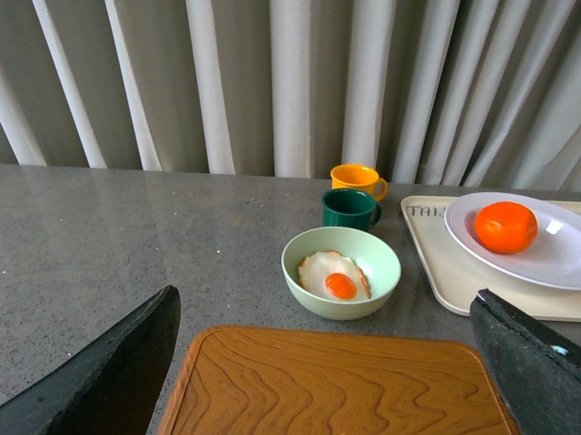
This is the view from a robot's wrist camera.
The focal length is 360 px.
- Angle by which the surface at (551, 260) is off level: 2°
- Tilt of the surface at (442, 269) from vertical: 90°
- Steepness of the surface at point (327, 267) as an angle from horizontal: 11°
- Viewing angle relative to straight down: 59°
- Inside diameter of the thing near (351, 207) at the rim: 6.6 cm
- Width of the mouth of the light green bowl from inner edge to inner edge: 12.7 cm
